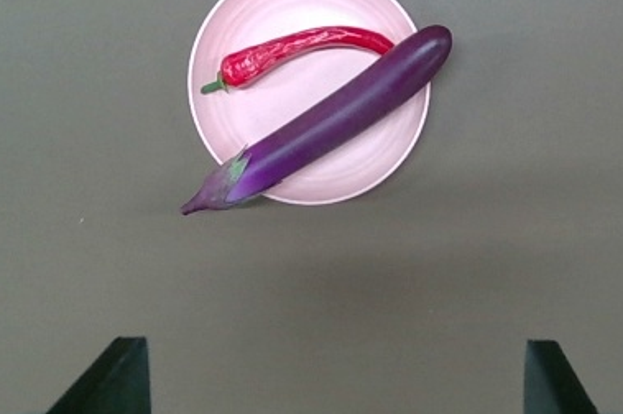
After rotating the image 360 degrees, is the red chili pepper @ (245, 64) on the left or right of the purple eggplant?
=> left
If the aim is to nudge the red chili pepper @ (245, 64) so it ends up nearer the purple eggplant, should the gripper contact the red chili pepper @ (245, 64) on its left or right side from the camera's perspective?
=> left
